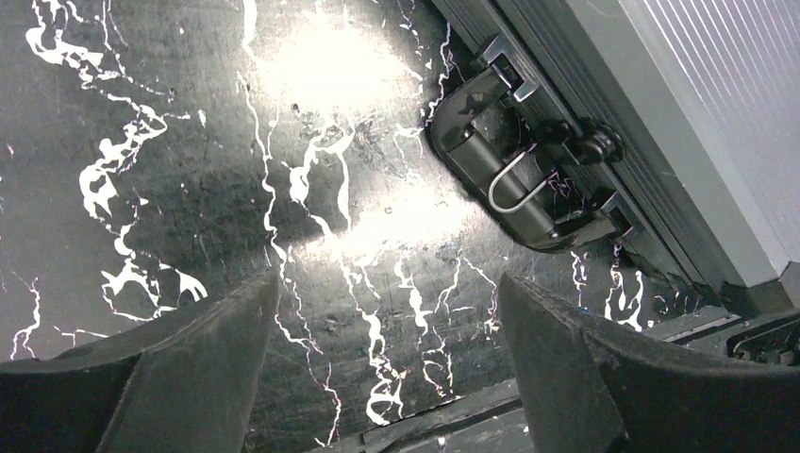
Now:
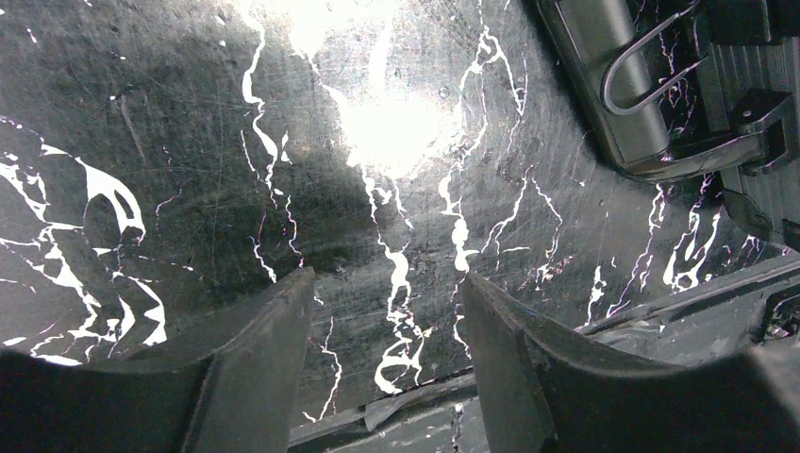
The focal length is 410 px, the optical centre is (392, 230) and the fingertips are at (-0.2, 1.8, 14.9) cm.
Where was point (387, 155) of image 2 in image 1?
[355, 252]
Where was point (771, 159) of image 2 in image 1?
[624, 231]
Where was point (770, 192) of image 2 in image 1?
[647, 253]
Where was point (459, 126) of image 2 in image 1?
[403, 229]
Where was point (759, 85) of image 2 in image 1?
[601, 185]
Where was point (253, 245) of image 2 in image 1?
[274, 315]
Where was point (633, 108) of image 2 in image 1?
[515, 207]
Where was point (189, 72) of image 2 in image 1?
[234, 218]
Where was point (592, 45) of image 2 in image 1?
[477, 174]
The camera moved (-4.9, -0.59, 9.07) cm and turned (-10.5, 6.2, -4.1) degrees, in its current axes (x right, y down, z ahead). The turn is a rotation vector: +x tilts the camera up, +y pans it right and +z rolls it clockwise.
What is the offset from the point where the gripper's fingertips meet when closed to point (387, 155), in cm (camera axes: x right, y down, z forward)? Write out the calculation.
Match in image 1: (355, 252)
Lens distortion: small
Without the rotation = (355, 252) rotated by (10.5, -6.2, 4.1) degrees = (310, 172)
Shift in x = 310 − 387 = -77 px
Pixels from centre = 310 − 392 = -82 px
Depth = (focal length × move right − pixels from centre × move ahead) ÷ shift = (410 × (-4.9) − (-82) × 9.07) ÷ (-77) = (-2009 − (-743.74)) ÷ (-77) = -1265.26 ÷ (-77) = 16.4 cm
Right of the camera = (x − centre x) × depth ÷ focal length = (387 − 392) × 16.4 ÷ 410 = -0.2 cm
Down from the camera = (y − centre y) × depth ÷ focal length = (155 − 230) × 16.4 ÷ 410 = -3.0 cm
From the fingertips = (right, down, depth) − fingertips = (-0.2, -3.0, 16.4) − (-0.2, 1.8, 14.9) = (0.0, -4.8, 1.5) cm
Is that point where the fingertips would close? no
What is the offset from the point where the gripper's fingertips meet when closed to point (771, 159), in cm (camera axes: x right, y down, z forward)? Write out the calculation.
Match in image 1: (624, 231)
Lens distortion: small
Without the rotation = (624, 231) rotated by (10.5, -6.2, 4.1) degrees = (573, 172)
Shift in x = 573 − 771 = -198 px
Pixels from centre = 573 − 392 = 181 px
Depth = (focal length × move right − pixels from centre × move ahead) ÷ shift = (410 × (-4.9) − 181 × 9.07) ÷ (-198) = (-2009 − 1641.67) ÷ (-198) = -3650.67 ÷ (-198) = 18.4 cm
Right of the camera ≈ 17.3 cm
Down from the camera ≈ -3.3 cm
From the fingertips = (right, down, depth) − fingertips = (17.3, -3.3, 18.4) − (-0.2, 1.8, 14.9) = (17.5, -5.1, 3.5) cm
Is that point where the fingertips would close? no
